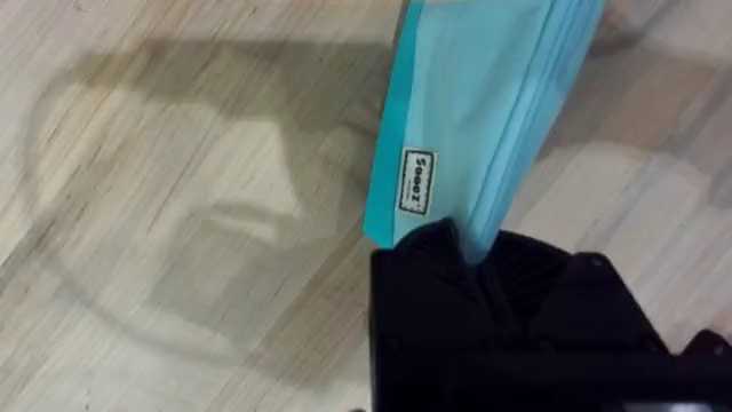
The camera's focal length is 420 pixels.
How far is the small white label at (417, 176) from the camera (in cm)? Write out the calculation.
Real size ≈ 3.0 cm
Endpoints: (413, 213), (420, 150)
Size in the image = √((420 - 413)² + (213 - 150)²) = 63 px
Distance = focal length × real size / size in the image = 420 × 3.0 / 63 = 20.0 cm
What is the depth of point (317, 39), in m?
0.228
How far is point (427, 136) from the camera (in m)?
0.196
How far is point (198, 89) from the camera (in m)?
0.221
